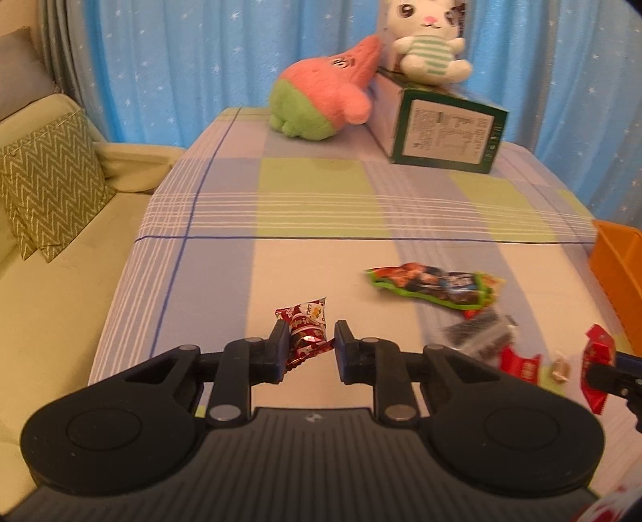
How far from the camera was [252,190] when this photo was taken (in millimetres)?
359

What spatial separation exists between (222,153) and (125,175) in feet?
2.281

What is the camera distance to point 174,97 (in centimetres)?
83.9

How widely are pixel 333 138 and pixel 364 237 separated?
25.3cm

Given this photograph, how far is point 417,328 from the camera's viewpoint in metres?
0.240

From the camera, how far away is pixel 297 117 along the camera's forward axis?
439 mm

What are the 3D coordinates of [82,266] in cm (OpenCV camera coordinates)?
(-64.9, 3.5, 66.2)

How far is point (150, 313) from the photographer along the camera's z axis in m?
0.230

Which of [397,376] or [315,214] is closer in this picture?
[397,376]

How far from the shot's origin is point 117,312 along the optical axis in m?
0.226

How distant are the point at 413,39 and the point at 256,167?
0.312 meters

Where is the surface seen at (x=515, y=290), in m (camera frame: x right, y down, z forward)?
(0.225, 0.041, 0.275)

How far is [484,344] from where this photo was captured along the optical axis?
0.204 m

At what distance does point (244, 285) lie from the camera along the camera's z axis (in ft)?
0.857

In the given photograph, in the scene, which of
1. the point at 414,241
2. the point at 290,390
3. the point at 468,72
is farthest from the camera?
the point at 468,72

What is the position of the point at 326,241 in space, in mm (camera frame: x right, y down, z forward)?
(13, -13, 307)

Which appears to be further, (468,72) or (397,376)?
(468,72)

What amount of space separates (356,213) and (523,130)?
2.165 feet

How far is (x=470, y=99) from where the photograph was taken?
37.5 cm

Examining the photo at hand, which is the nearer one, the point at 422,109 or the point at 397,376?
the point at 397,376

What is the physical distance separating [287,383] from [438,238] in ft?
0.764

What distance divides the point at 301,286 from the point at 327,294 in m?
0.024

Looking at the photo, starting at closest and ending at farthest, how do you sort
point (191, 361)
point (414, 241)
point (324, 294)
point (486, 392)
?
point (486, 392), point (191, 361), point (324, 294), point (414, 241)
